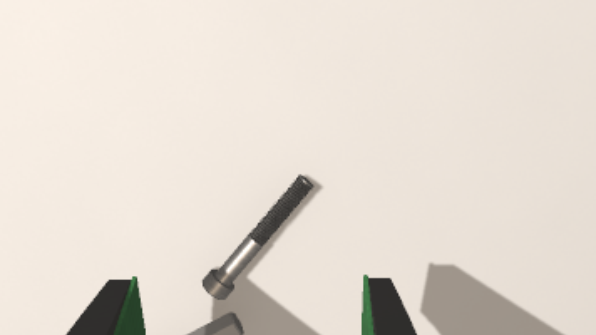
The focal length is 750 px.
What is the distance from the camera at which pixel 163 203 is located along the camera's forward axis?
0.15 m

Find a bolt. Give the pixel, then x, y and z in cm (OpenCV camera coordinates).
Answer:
(255, 240), at (-0.9, 1.5, 15.1)

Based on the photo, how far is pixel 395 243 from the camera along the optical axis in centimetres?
15.9

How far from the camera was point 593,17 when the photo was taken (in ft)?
0.49

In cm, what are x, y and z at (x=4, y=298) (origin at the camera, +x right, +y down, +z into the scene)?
(-6.0, 2.7, 15.6)

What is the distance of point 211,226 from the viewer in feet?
0.51

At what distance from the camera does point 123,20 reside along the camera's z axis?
0.14 meters

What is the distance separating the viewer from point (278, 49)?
14.6cm

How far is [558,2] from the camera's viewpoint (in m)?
0.15

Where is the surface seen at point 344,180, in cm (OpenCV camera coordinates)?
(0.9, 0.3, 15.4)

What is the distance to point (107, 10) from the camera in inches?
5.60
